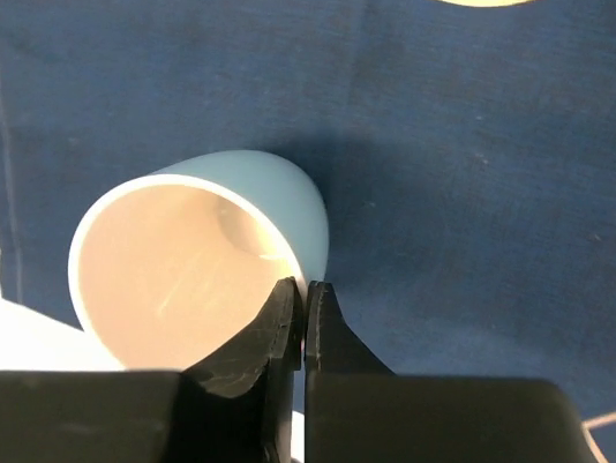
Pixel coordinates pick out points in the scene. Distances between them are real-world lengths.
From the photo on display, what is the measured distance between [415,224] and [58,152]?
0.217 metres

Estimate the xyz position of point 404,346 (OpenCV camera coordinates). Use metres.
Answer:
(0.053, 0.063, 0.244)

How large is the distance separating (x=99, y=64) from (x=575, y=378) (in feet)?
0.970

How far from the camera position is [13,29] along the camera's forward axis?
0.257m

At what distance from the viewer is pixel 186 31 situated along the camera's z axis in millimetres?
223

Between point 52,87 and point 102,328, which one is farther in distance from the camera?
point 52,87

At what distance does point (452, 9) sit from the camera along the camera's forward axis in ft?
0.596

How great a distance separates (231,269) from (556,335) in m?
0.162

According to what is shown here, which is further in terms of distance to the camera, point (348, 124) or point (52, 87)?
point (52, 87)

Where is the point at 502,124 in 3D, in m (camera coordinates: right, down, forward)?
(0.083, -0.046, 0.190)

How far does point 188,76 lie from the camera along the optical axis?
0.232 metres

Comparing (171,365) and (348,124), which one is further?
(348,124)

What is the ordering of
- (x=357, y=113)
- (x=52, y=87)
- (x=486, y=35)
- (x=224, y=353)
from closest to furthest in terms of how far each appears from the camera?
(x=224, y=353) < (x=486, y=35) < (x=357, y=113) < (x=52, y=87)

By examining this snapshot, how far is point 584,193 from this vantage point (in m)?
0.188

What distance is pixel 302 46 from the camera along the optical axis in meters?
0.207

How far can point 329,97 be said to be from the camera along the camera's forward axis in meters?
0.211

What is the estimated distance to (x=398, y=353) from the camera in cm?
24.8

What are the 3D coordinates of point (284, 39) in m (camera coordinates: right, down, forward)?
(-0.011, -0.088, 0.209)

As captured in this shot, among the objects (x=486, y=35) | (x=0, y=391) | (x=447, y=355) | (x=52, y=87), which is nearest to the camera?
(x=0, y=391)

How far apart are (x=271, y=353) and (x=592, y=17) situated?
17.5cm

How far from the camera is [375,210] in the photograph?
0.223 m

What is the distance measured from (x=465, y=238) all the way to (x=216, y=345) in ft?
0.404

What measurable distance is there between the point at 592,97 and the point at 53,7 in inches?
10.49
